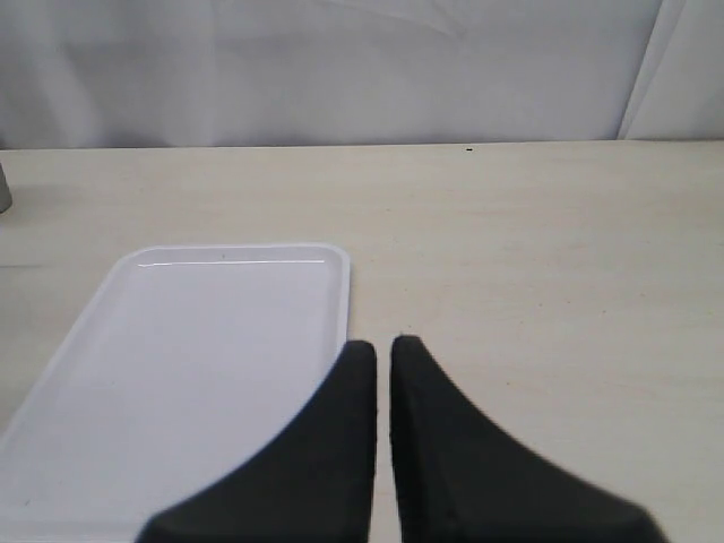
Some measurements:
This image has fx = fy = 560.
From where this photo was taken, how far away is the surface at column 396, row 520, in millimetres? The surface at column 396, row 520 sits about 304 mm away.
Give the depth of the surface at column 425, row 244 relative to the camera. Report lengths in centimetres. That's 52.0 cm.
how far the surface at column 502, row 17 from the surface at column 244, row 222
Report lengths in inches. The distance is about 13.9 in.
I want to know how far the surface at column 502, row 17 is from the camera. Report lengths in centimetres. It's roughly 60.6 cm from the lens.
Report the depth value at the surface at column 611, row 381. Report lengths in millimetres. Close to 377 mm.
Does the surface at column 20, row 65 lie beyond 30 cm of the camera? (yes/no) Yes
